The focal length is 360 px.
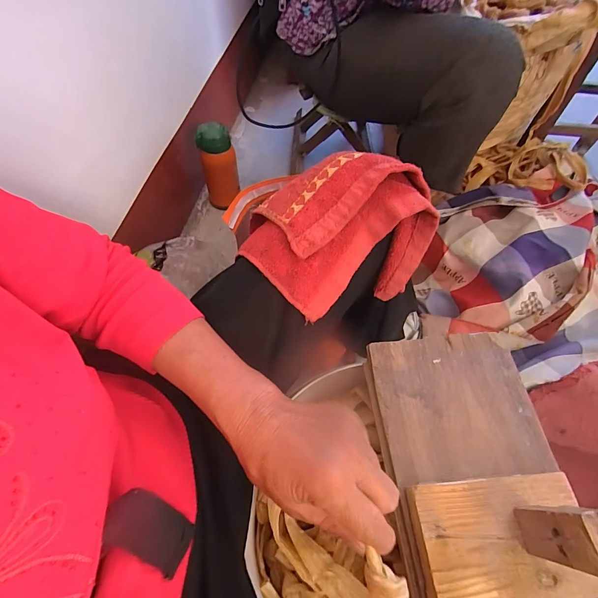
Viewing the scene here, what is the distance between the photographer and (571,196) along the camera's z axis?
716 millimetres

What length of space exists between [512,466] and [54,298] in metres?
0.412

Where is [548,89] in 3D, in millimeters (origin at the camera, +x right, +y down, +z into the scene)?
(460, -385, 664)

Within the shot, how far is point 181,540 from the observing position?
24.6 centimetres

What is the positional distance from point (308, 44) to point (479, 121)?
0.351m

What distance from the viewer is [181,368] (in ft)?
0.900

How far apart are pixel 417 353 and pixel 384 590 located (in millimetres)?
220

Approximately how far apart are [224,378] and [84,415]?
0.302 ft

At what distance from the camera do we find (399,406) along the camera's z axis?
14.42 inches

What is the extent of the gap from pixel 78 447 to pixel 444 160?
0.604 meters

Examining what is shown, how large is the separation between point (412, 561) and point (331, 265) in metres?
0.268

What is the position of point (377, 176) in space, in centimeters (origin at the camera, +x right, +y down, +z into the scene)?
(7.2, -11.2, 33.0)

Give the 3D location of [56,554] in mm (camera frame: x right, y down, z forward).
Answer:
(-122, 129, 182)

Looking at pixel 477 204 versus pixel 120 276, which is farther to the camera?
pixel 477 204

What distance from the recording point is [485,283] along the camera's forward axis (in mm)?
648

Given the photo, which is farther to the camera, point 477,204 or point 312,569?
point 477,204

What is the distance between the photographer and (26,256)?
22.4 centimetres

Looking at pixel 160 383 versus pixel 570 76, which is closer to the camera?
pixel 160 383

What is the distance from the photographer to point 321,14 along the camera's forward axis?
2.009 ft

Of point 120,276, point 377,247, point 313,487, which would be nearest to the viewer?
point 313,487

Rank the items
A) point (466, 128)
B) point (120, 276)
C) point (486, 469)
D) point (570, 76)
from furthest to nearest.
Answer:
1. point (570, 76)
2. point (466, 128)
3. point (486, 469)
4. point (120, 276)

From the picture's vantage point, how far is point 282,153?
41.09 inches

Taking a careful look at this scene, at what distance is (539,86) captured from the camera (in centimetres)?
64.5
